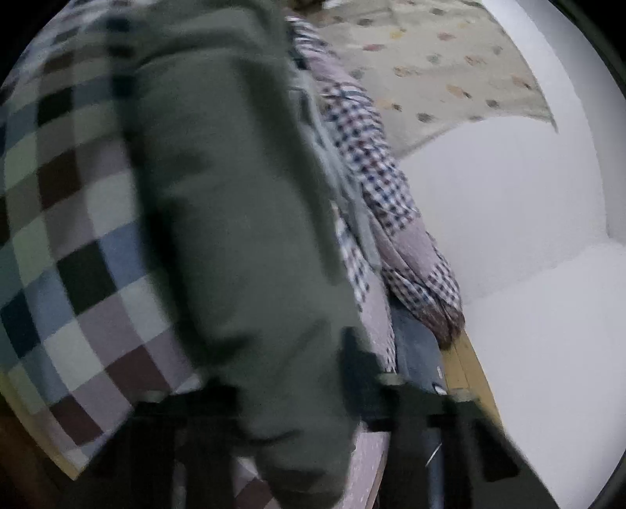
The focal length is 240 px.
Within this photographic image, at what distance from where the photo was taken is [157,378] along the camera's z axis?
0.285 feet

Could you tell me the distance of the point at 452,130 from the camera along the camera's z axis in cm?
106.0

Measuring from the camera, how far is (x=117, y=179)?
0.282ft

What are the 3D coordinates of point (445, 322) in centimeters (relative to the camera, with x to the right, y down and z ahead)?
(65.3, 24.3, 100.8)

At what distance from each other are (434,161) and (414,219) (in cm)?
57.4

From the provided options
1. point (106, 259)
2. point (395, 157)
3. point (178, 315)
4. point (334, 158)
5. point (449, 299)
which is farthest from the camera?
point (395, 157)

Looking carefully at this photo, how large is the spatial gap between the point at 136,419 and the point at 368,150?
967 millimetres

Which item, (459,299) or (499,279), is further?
(499,279)

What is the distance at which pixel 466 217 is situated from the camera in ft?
4.018

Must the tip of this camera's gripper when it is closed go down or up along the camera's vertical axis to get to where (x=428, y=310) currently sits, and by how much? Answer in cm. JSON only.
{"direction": "down", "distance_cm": 14.0}

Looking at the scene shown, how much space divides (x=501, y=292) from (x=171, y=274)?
1880mm

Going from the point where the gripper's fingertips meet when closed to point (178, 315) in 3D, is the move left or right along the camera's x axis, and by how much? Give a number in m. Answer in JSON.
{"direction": "left", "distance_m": 0.064}

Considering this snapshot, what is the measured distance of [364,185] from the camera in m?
0.860

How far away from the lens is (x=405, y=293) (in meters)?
1.004

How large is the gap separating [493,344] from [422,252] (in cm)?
73.3

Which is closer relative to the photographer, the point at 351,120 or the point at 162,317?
the point at 162,317

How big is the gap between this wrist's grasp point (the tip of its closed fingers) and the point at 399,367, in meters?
0.746

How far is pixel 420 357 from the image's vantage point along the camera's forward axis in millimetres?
791

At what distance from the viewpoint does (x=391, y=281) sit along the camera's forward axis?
1.015 meters

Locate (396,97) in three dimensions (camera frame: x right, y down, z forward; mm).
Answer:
(513, -1019, 1070)

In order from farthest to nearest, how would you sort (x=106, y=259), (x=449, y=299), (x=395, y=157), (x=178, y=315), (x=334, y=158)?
(x=395, y=157) → (x=449, y=299) → (x=334, y=158) → (x=178, y=315) → (x=106, y=259)

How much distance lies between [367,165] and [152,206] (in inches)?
34.78

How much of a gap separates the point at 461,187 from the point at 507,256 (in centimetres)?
58.4

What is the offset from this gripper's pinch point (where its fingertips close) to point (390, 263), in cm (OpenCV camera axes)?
(33.7, -7.3, 83.1)

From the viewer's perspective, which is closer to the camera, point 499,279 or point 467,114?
point 467,114

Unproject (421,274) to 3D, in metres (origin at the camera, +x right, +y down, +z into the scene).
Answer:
(0.474, 0.009, 0.942)

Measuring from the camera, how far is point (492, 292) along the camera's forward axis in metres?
1.329
